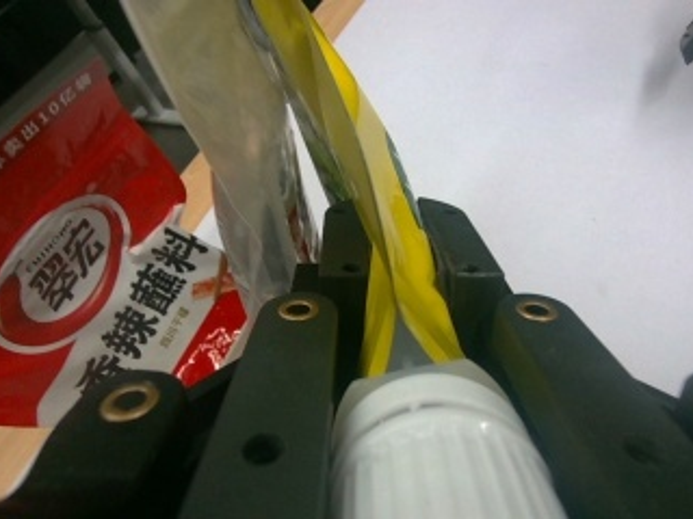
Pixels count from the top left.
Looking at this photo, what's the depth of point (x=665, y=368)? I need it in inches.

10.2 in.

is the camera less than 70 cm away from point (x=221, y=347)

Yes.

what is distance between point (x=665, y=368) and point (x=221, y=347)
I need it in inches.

10.1 in.

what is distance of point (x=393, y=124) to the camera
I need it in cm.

44.8 cm.

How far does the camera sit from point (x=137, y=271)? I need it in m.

0.275 m.

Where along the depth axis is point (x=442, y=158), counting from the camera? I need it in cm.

40.3 cm.

